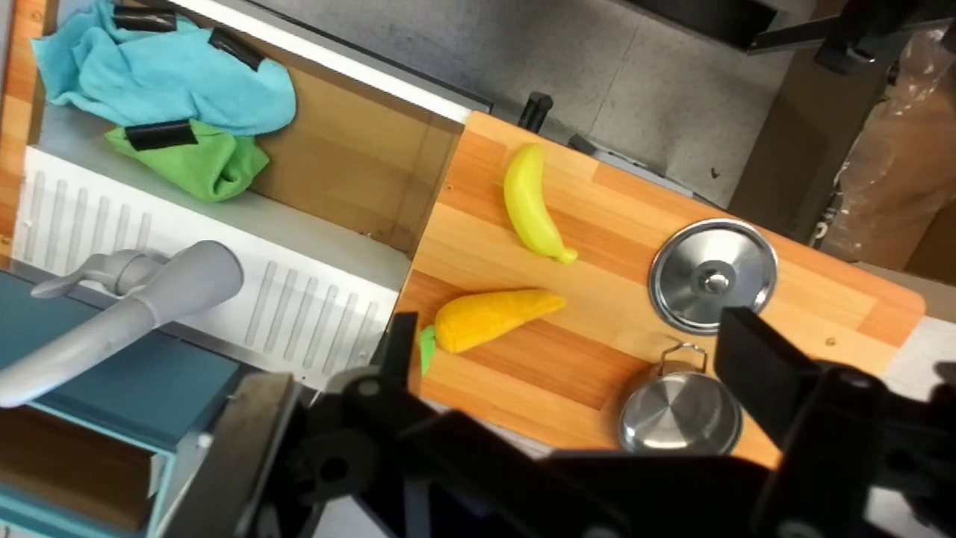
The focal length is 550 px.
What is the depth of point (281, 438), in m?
0.093
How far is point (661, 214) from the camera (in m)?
0.434
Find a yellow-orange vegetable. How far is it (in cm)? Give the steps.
Location: (476, 318)
Opposite edges: (474, 295), (494, 338)
Size in the image = √((494 − 474)² + (338 − 295)²) = 47 px
Actual size ≈ 3.9 cm
Distance from the camera = focal length × actual size ÷ size in the image = 550 × 3.9 ÷ 47 = 45.6 cm
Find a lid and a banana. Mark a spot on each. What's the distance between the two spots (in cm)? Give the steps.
Lid: at (715, 262), depth ≈ 44.2 cm
Banana: at (532, 223), depth ≈ 41.6 cm
Offset in the image plane ≈ 15.2 cm
Depth offset = 44.2 − 41.6 = 2.6 cm
Straight-line distance = √(offset in the image plane² + depth offset²) = √(15.2² + 2.6²) = 15.4 cm
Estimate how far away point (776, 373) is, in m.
0.126
